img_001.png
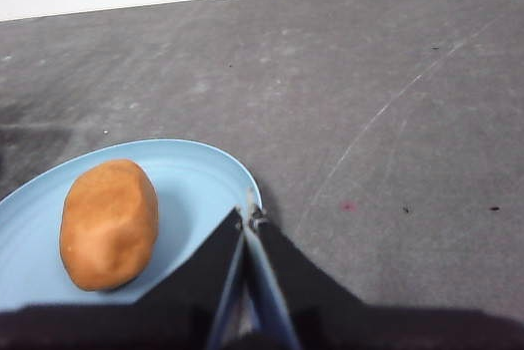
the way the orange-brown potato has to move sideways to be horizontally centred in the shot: right.
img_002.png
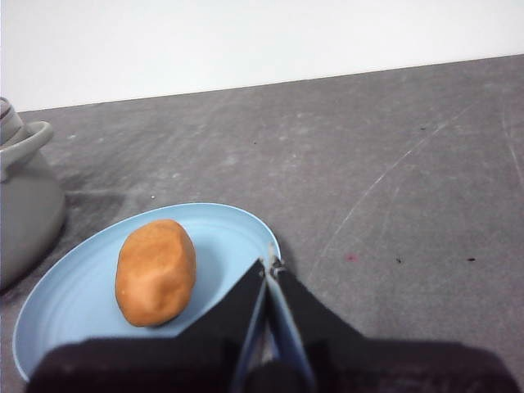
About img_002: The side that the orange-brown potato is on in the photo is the left.
